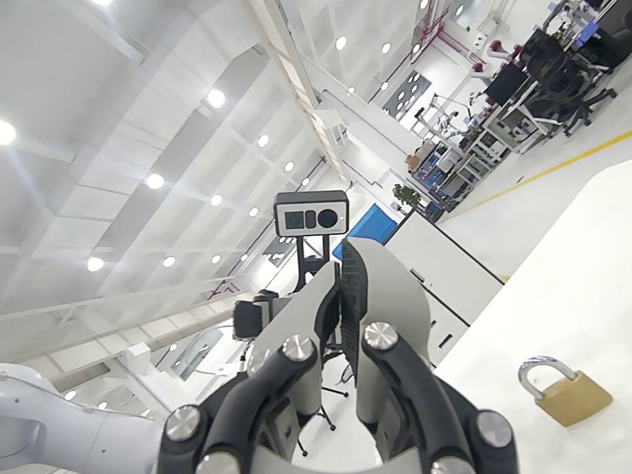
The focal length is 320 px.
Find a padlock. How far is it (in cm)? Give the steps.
Pixel: (566, 394)
Endpoints: (525, 361), (592, 415)
Size in pixels = sqrt((592 - 525)^2 + (415 - 361)^2) = 86 px
True size ≈ 6.1 cm
Depth = focal length * true size / size in pixels = 320 * 6.1 / 86 = 22.7 cm
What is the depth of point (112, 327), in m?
4.730
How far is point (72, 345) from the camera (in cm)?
426.6
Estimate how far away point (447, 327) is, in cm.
198.2
